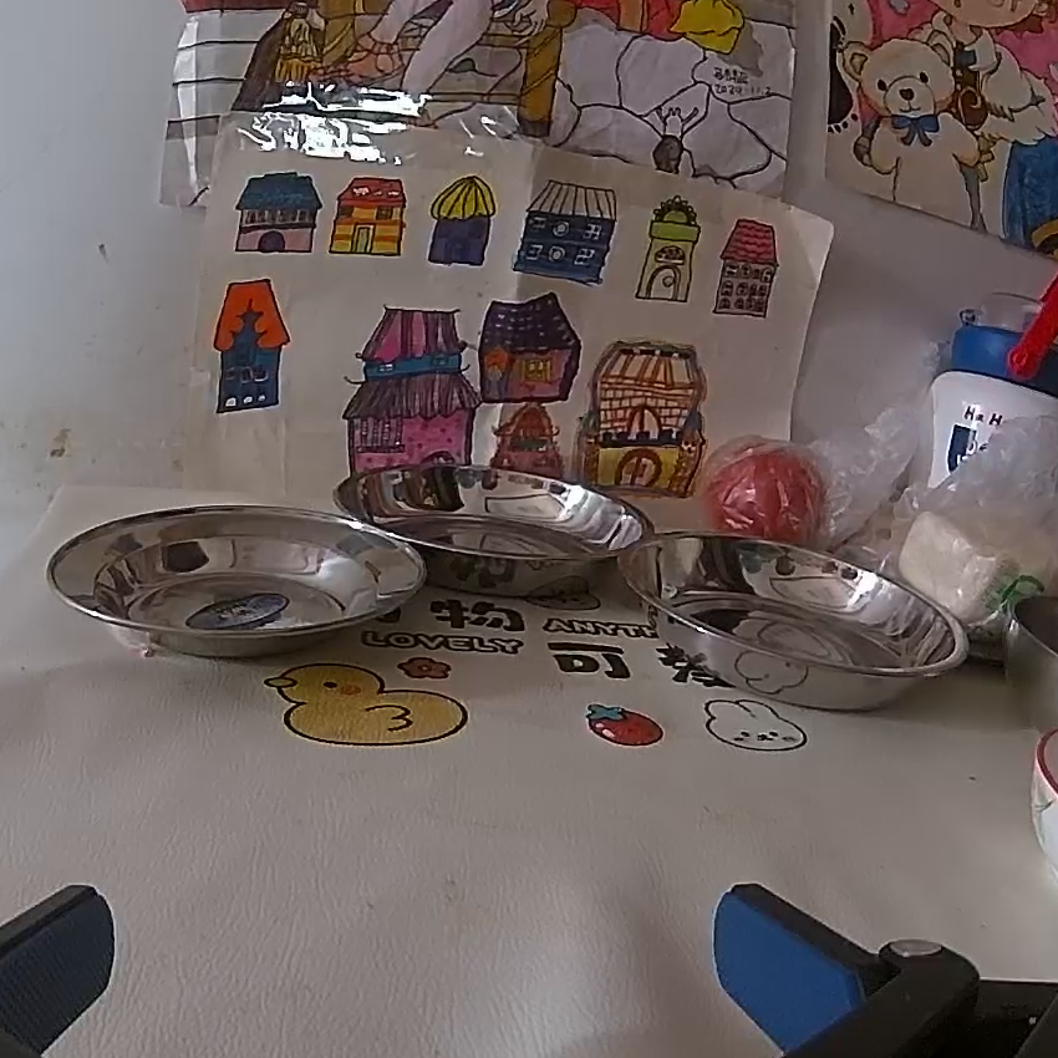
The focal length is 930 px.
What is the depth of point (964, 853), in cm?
26.9
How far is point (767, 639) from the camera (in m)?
0.408
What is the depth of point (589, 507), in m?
0.515
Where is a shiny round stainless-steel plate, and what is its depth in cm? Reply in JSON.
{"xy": [552, 523], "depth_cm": 50.9}
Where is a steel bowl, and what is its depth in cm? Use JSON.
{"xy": [227, 584], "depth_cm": 42.6}
